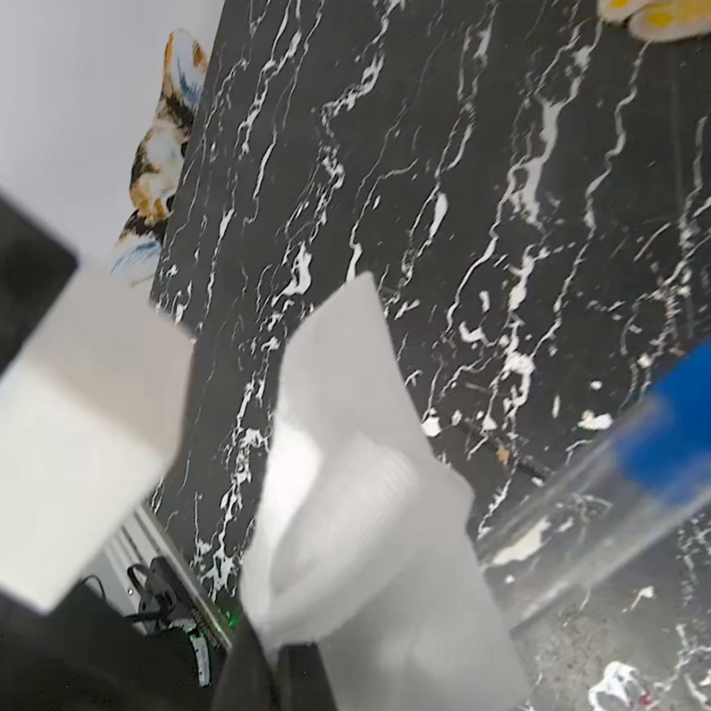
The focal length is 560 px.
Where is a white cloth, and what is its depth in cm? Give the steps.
Position in the image: (362, 573)
Opposite edges: (243, 606), (472, 498)
Size in the image = √((472 − 243)² + (606 − 498)²) = 253 px
Actual size ≈ 4.0 cm
Depth = focal length × actual size / size in the image = 560 × 4.0 / 253 = 8.9 cm
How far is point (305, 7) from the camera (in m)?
0.48
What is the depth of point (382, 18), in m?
0.41
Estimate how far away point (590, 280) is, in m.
0.29
